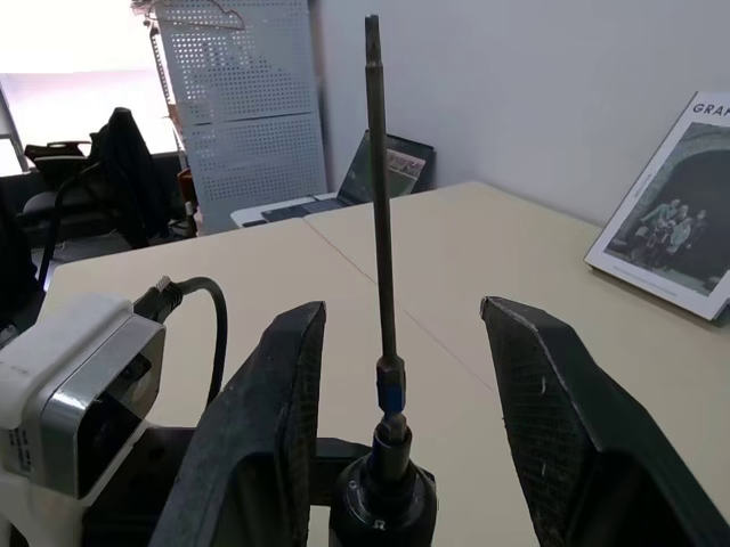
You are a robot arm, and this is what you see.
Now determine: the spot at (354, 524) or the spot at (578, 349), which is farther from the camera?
The spot at (354, 524).
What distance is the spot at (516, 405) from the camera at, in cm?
8.2 cm.
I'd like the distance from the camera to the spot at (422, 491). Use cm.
12.2 cm.
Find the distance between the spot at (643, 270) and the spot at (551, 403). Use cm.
56.8 cm.
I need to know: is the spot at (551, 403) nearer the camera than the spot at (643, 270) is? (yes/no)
Yes.
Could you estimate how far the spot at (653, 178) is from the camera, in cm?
58.3 cm.
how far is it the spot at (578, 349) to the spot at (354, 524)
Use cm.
8.0 cm.
